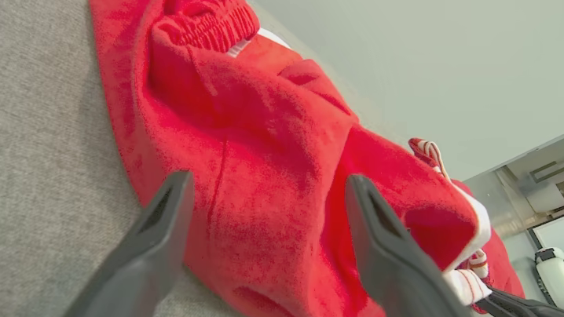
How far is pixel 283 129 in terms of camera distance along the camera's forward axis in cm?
14.4

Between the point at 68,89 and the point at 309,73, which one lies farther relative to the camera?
the point at 309,73

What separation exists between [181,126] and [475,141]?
1088 millimetres

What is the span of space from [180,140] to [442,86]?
34.91 inches

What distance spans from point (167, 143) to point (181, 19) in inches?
2.47

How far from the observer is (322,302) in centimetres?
16.6

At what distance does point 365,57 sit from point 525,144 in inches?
23.77

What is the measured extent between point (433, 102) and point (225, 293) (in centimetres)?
91.3

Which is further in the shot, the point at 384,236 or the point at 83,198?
the point at 83,198

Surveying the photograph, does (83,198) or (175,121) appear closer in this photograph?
(83,198)

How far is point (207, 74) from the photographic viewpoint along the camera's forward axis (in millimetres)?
145

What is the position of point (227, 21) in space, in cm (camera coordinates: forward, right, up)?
(18.5, -2.6, 6.6)

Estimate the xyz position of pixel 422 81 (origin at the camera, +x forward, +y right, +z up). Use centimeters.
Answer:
(89.5, 31.8, 17.5)

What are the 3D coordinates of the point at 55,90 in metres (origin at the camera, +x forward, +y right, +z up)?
(0.138, -0.085, 0.026)

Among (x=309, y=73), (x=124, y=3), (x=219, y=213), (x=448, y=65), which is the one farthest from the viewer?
(x=448, y=65)

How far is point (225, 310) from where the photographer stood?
150 millimetres

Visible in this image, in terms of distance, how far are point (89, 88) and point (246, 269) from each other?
96mm

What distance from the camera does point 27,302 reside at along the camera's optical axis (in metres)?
0.100

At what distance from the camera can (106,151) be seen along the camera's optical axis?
14.3 cm

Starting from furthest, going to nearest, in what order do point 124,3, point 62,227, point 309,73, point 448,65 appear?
point 448,65, point 309,73, point 124,3, point 62,227

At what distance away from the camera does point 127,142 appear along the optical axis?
0.479ft

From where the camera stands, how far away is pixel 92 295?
0.209 ft

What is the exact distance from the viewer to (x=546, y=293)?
2.783 meters
